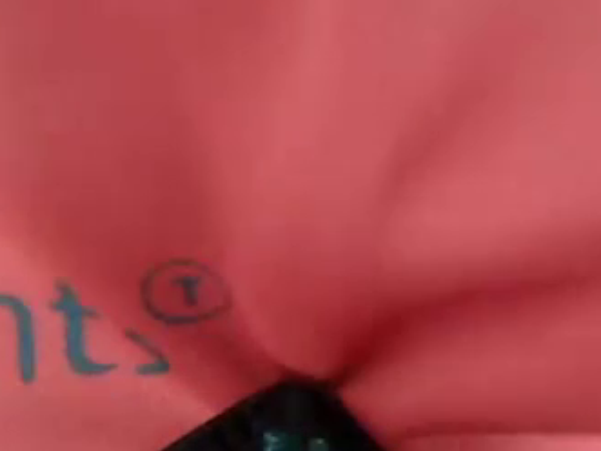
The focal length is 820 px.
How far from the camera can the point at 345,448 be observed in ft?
0.369

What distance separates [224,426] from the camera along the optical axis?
0.115 metres

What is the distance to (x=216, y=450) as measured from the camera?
111mm

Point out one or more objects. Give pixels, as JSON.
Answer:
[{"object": "red shirt", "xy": [307, 75]}]

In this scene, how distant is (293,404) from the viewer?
0.121 metres
